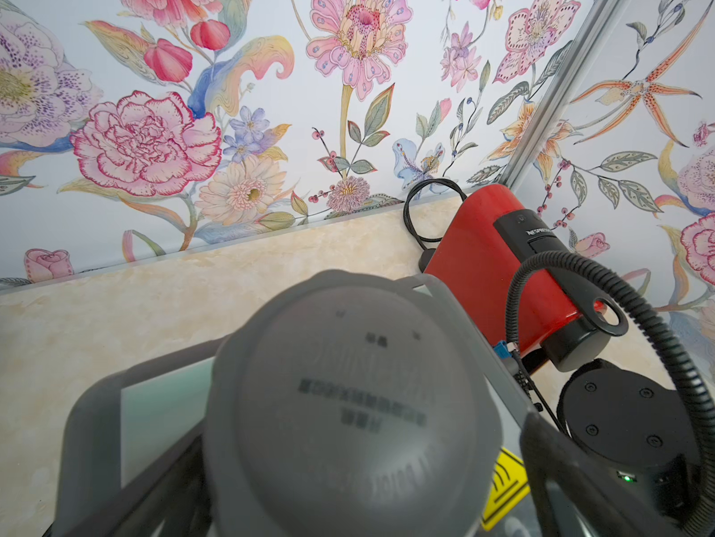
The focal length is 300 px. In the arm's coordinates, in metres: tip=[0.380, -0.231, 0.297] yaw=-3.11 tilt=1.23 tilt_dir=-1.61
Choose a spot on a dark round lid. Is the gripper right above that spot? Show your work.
Dark round lid: pixel (353, 433)
Where the gripper would land: (322, 522)
Offset right in the picture ≈ -0.012 m, ignoring height (the point only appears right of the landing spot because of the viewpoint)
Offset up in the picture ≈ -0.012 m, ignoring height (the point only appears above the landing spot because of the viewpoint)
Picture right, in the arm's axes = (cos(yaw), sin(yaw)) = (cos(-3.11), sin(-3.11)) = (-1.000, -0.032)
Picture up, in the arm's axes = (-sin(yaw), cos(yaw)) = (0.032, -1.000)
Move = offset right * picture right + offset up * picture up = -0.012 * (-1.000, -0.032) + (-0.012) * (0.032, -1.000) = (0.012, 0.012) m
New position = tip + move = (0.380, -0.231) + (0.012, 0.012) = (0.392, -0.219) m
Distance to move = sqrt(0.012^2 + 0.012^2) = 0.017 m
Lined up (within 0.02 m)? 0.017 < 0.02, so yes
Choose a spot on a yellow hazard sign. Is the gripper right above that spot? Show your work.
Yellow hazard sign: pixel (511, 489)
Where the gripper would land: (322, 522)
Offset right in the picture ≈ 0.050 m
Offset up in the picture ≈ -0.012 m, ignoring height (the point only appears above the landing spot because of the viewpoint)
Picture right, in the arm's axes = (cos(yaw), sin(yaw)) = (cos(-3.11), sin(-3.11)) = (-1.000, -0.032)
Picture up, in the arm's axes = (-sin(yaw), cos(yaw)) = (0.032, -1.000)
Move = offset right * picture right + offset up * picture up = 0.050 * (-1.000, -0.032) + (-0.012) * (0.032, -1.000) = (-0.050, 0.010) m
New position = tip + move = (0.380, -0.231) + (-0.050, 0.010) = (0.330, -0.221) m
Distance to move = sqrt((-0.050)^2 + 0.010^2) = 0.051 m
Lined up (within 0.02 m)? 0.051 >= 0.02, so no
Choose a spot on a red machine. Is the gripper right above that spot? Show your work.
Red machine: pixel (496, 233)
Where the gripper would land: (322, 522)
Offset right in the picture ≈ 0.157 m
Offset up in the picture ≈ 0.224 m
Picture right, in the arm's axes = (cos(yaw), sin(yaw)) = (cos(-3.11), sin(-3.11)) = (-1.000, -0.032)
Picture up, in the arm's axes = (-sin(yaw), cos(yaw)) = (0.032, -1.000)
Move = offset right * picture right + offset up * picture up = 0.157 * (-1.000, -0.032) + 0.224 * (0.032, -1.000) = (-0.150, -0.229) m
New position = tip + move = (0.380, -0.231) + (-0.150, -0.229) = (0.230, -0.460) m
Distance to move = sqrt((-0.150)^2 + (-0.229)^2) = 0.274 m
Lined up (within 0.02 m)? 0.274 >= 0.02, so no
